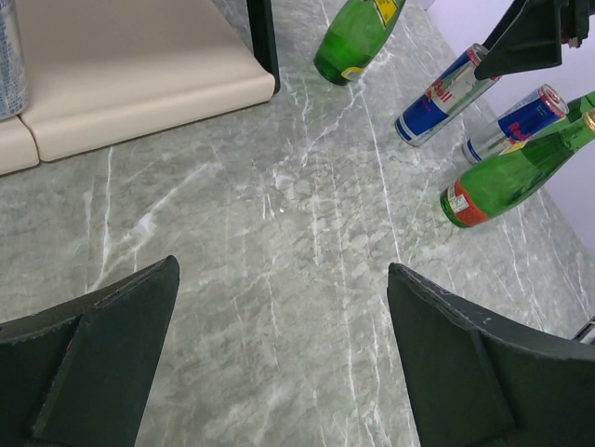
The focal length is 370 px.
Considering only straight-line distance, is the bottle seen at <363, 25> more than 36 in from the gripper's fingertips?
Nope
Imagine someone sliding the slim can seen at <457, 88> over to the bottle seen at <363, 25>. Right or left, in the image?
Left
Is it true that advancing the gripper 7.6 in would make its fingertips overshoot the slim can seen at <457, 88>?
Nope
